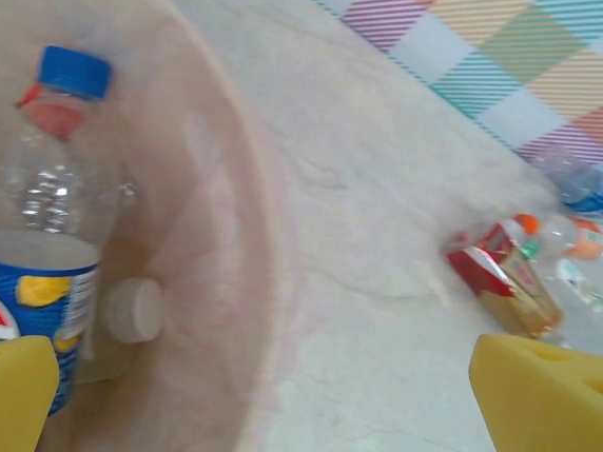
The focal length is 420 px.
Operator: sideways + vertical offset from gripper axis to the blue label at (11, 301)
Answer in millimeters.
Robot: It's 109mm left and 46mm down.
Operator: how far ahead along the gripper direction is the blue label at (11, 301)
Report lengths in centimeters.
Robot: 7.3cm more.
